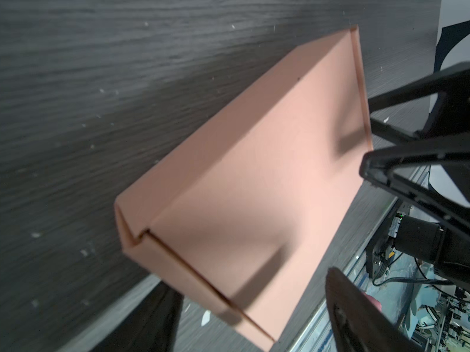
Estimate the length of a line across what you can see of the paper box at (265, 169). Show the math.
Actual span ≈ 15.5 cm
Opposite edges: (181, 292), (358, 36)
Span in pixels = √((358 - 181)² + (292 - 36)²) = 311 px
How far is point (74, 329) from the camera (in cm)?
8.5
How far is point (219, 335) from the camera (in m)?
0.141
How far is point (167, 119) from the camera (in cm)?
9.6
